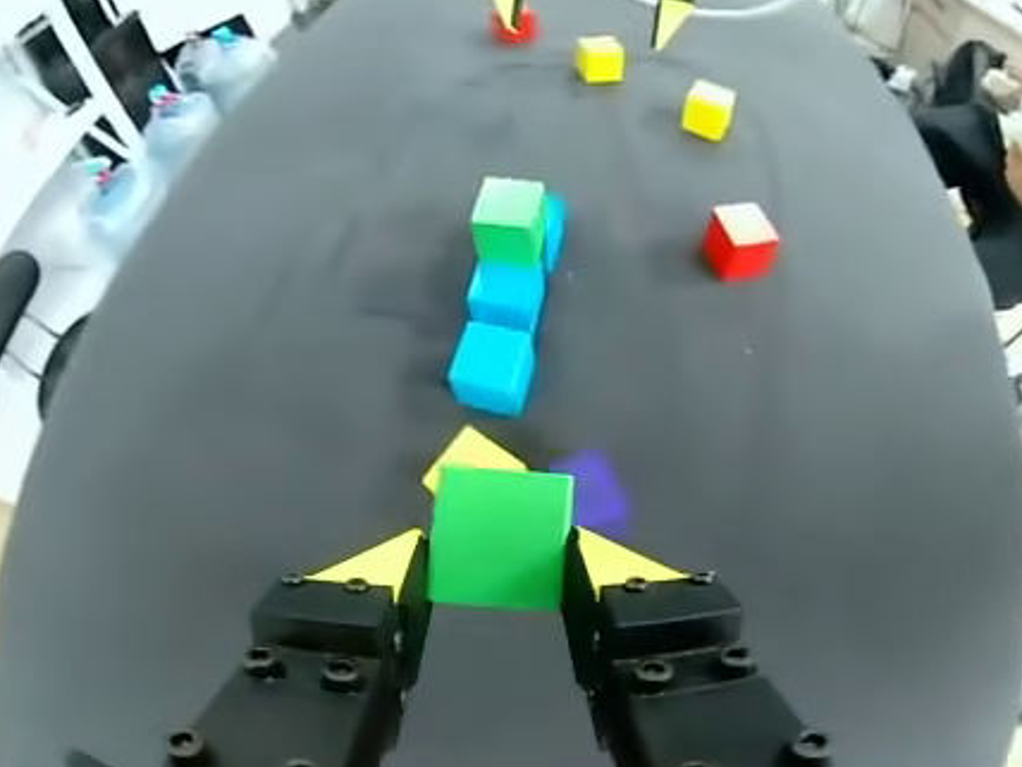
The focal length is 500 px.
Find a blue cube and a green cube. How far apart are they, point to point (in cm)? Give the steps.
Blue cube: at (497, 357), depth ≈ 22.0 cm
Green cube: at (502, 524), depth ≈ 9.7 cm
Offset across the image ≈ 3.1 cm
Depth offset = 22.0 - 9.7 = 12.3 cm
Distance = √(offset across the image² + depth offset²) = √(3.1² + 12.3²) = 12.7 cm
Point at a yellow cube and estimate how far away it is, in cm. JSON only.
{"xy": [707, 106], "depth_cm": 30.4}
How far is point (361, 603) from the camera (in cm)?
7.3
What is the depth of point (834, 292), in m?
0.250
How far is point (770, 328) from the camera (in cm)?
24.4
